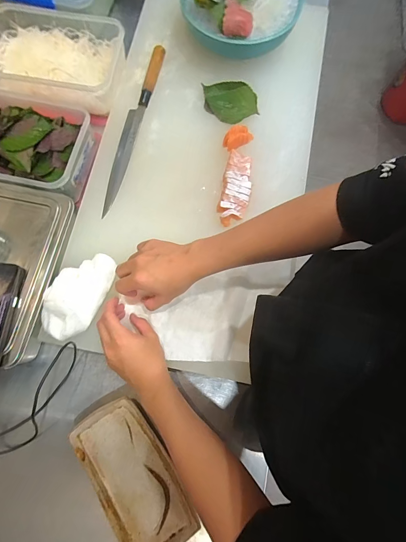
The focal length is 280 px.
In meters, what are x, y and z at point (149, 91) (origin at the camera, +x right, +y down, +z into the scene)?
(-0.106, -0.347, 0.578)

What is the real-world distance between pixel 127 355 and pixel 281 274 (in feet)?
0.92

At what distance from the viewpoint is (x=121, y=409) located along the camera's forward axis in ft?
1.40

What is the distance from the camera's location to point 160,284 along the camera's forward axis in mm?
395

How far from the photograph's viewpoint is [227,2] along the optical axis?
0.53 meters

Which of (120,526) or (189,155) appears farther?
(189,155)

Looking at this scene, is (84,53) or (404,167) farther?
(84,53)

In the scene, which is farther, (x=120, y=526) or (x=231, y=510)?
(x=120, y=526)

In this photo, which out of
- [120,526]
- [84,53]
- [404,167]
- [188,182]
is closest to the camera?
[404,167]

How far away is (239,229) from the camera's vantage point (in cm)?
38.0

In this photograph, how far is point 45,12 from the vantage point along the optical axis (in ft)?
1.90

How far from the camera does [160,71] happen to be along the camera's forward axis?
23.24 inches

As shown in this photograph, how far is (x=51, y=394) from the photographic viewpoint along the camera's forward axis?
17.96 inches

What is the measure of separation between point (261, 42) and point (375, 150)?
1410mm

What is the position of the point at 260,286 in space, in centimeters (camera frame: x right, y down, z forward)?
(9.7, 3.0, 48.3)

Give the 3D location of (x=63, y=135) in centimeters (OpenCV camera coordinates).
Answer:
(-25.3, -24.2, 52.9)

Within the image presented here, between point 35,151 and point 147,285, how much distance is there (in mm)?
332

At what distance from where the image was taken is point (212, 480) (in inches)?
12.18

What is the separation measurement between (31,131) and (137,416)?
518 millimetres

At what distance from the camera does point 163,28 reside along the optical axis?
0.63m

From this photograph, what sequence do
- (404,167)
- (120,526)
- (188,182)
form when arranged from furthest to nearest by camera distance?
1. (188,182)
2. (120,526)
3. (404,167)

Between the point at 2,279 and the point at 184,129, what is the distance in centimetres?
41.6

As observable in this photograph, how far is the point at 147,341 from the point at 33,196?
310 millimetres
